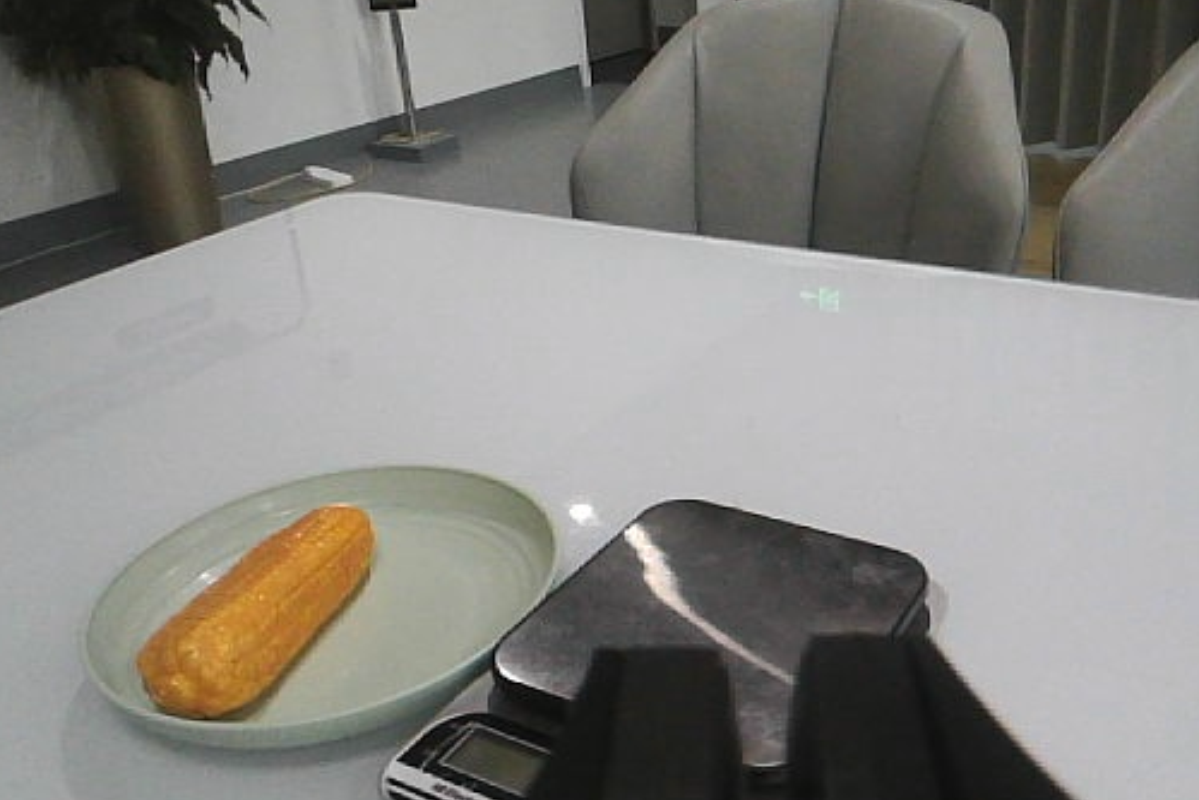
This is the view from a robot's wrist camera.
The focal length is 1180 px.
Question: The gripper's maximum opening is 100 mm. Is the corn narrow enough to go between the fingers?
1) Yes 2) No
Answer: 1) Yes

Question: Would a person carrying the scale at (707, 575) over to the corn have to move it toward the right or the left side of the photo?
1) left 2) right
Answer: 1) left

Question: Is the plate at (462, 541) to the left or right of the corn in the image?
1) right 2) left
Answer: 1) right

